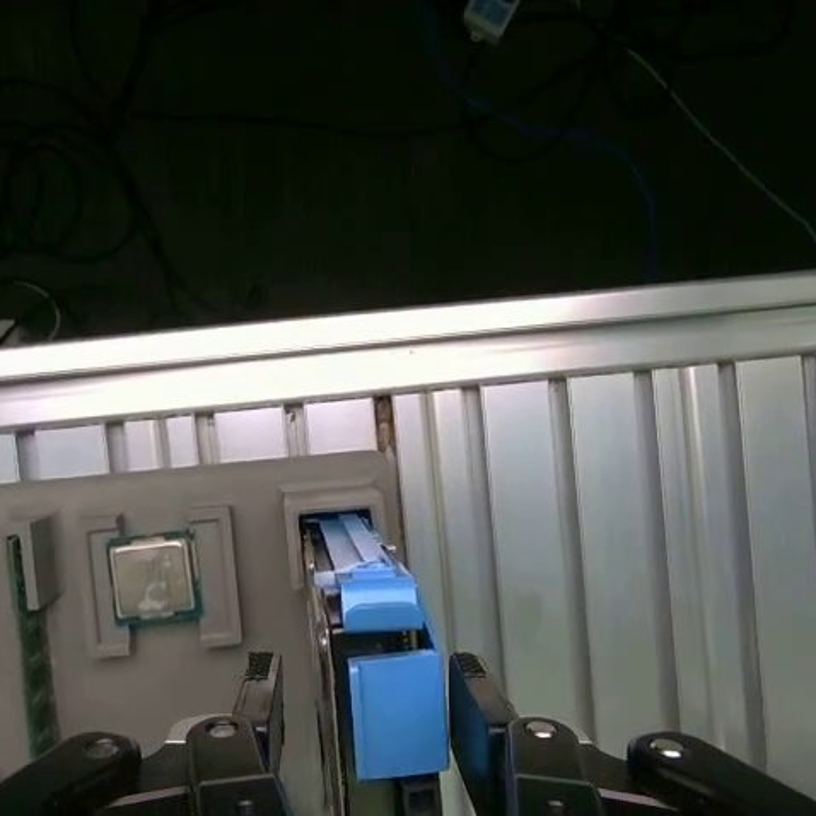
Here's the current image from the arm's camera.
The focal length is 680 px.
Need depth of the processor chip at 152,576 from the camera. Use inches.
11.0 inches.
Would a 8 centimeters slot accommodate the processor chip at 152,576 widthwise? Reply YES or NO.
YES.
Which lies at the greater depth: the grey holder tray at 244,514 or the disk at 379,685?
The grey holder tray.
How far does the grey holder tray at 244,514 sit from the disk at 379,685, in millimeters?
154 millimeters.
